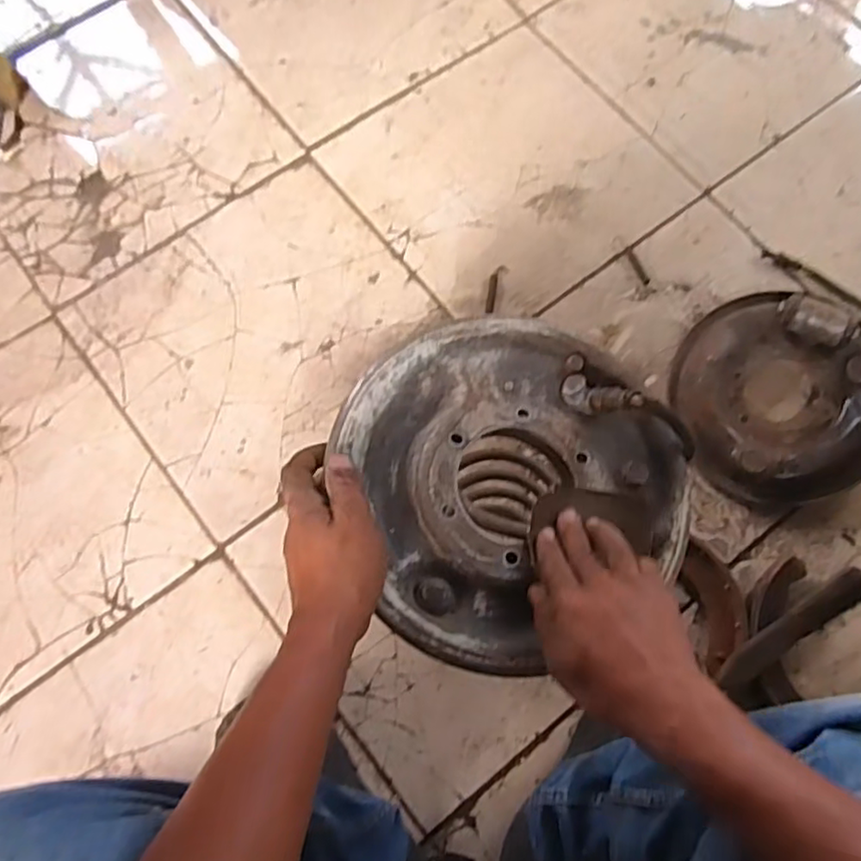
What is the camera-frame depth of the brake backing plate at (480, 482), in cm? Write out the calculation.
Opposite edges: (494, 314), (496, 678)
True span across the line of sight ≈ 27.5 cm
Apparent span = √((496 - 494)² + (678 - 314)²) = 364 px
Focal length ≈ 650 px
Distance from the camera = focal length · true span / apparent span = 650 · 27.5 / 364 = 49.1 cm
